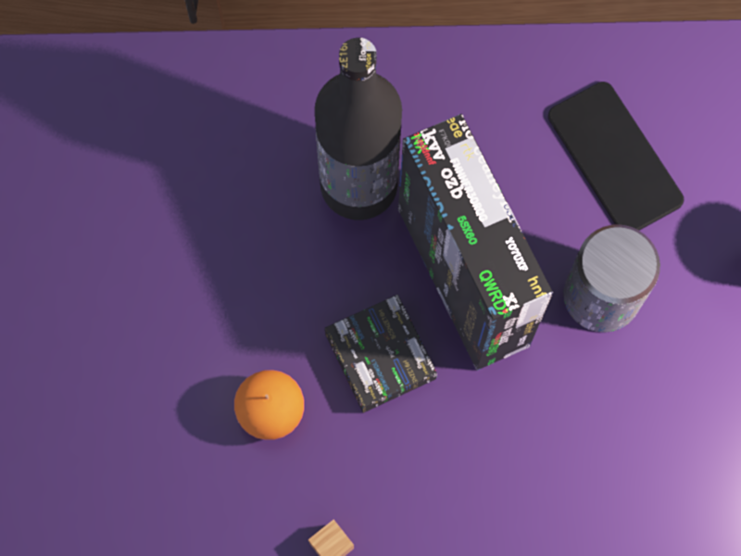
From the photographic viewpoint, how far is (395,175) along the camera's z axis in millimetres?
1470

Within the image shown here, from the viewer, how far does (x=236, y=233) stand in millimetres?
1520

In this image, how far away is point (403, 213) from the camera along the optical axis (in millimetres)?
1507

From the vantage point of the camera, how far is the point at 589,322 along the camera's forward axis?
1.468 m

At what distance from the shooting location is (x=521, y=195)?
1532mm

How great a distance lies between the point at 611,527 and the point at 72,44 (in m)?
0.708

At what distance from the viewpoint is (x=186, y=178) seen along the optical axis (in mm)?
1536

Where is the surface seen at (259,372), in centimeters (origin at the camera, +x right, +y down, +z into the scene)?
(-10.1, 8.7, 143.5)

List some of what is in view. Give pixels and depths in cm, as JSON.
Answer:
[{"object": "box", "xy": [470, 242], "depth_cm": 131.8}, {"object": "cube", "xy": [331, 541], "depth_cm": 140.9}]

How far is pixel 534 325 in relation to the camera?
1.404m

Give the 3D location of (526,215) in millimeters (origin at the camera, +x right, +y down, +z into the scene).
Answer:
(152, -61, 1526)

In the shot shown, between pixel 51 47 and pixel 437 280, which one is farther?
pixel 51 47

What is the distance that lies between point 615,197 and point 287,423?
1.277ft

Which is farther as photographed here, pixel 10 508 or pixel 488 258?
pixel 10 508

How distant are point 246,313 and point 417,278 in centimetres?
16.6

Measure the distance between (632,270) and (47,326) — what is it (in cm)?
55.0

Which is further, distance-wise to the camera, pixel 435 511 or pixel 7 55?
pixel 7 55

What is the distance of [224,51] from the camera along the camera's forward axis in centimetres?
157.3
